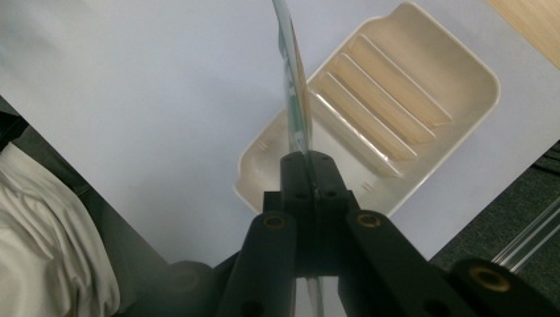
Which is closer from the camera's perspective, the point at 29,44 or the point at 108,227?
the point at 29,44

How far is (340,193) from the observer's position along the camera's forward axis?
0.087m

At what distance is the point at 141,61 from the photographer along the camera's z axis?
36.2 centimetres

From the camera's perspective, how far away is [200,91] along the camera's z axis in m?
0.358

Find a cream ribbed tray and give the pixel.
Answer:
(421,85)

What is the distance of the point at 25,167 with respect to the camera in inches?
18.92

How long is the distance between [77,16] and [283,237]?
1.453 feet

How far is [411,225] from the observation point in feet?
1.133

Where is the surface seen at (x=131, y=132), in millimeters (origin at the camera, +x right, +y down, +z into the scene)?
(-192, -33, 370)

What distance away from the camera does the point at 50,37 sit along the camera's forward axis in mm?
372

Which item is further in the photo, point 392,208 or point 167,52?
point 167,52

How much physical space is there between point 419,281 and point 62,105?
1.508 feet

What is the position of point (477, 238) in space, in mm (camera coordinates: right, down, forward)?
(674, 274, 970)

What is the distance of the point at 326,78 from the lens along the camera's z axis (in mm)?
308

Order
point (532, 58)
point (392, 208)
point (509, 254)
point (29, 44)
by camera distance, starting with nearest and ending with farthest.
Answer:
point (392, 208) < point (532, 58) < point (29, 44) < point (509, 254)

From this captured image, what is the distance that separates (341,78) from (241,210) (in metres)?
0.199

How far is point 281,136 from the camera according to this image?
0.348 m

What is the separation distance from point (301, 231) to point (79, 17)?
0.435 metres
